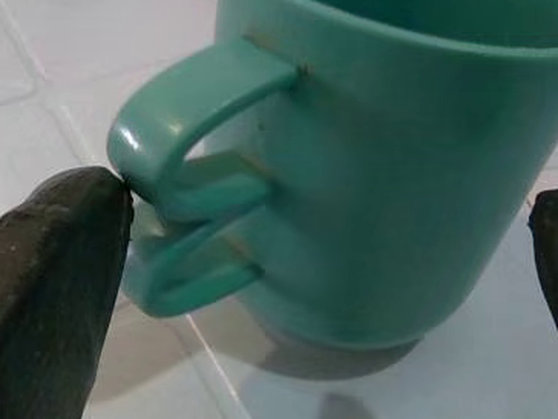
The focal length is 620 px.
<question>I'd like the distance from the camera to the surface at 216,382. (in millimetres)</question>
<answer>Estimated at 156 mm.</answer>
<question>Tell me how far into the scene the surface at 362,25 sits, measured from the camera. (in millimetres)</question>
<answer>95 mm or so.</answer>
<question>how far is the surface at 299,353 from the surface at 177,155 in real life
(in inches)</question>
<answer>I'd say 3.5 in.</answer>
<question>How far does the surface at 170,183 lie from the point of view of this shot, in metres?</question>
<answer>Maybe 0.095 m.</answer>
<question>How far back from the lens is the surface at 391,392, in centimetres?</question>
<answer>16.3 cm, roughly.</answer>
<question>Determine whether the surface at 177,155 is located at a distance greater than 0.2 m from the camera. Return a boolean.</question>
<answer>False</answer>
